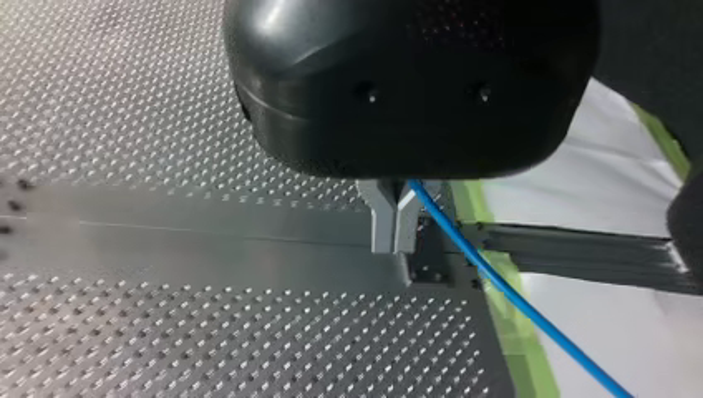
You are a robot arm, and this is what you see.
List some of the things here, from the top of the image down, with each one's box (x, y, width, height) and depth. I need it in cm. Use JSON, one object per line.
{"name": "perforated metal plate", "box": [0, 0, 512, 396], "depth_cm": 52.5}
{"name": "white paper sheet", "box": [484, 80, 197, 157], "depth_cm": 78.3}
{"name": "green tape", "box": [630, 103, 61, 78], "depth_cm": 86.5}
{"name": "green tape", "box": [451, 181, 109, 217], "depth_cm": 55.0}
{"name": "white paper sheet", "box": [522, 274, 181, 124], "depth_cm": 59.8}

